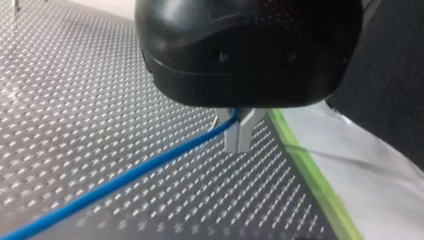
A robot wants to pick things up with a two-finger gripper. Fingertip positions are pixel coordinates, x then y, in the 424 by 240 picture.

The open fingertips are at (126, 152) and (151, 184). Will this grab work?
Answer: No

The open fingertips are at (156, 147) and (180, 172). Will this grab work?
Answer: Yes

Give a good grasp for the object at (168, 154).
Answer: [[168, 145], [179, 168]]

